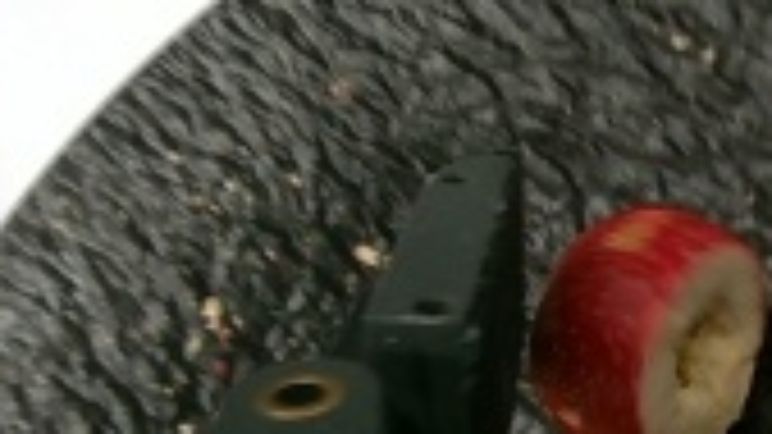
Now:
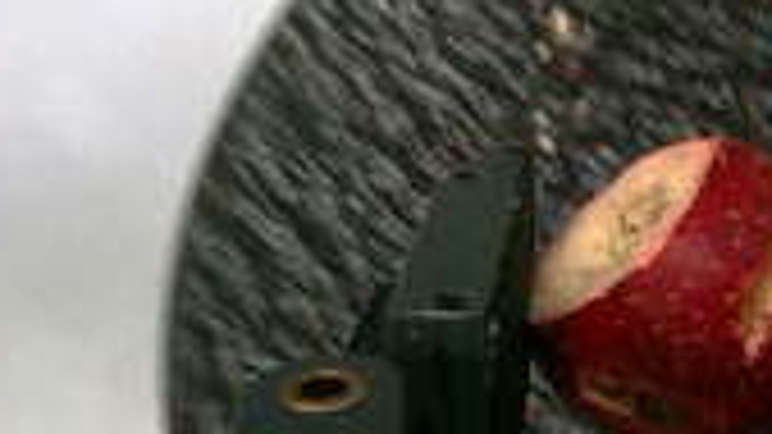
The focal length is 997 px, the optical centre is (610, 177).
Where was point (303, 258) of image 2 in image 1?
out of view
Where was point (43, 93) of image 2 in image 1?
out of view
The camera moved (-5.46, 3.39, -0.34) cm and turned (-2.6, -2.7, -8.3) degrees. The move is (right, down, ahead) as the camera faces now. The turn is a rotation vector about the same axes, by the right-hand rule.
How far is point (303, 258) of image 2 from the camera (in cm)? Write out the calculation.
Match in image 1: out of view, so can't triangulate
Estimated depth ≈ 16.4 cm
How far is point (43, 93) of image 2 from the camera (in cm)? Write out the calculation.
Match in image 1: out of view, so can't triangulate
Estimated depth ≈ 27.8 cm
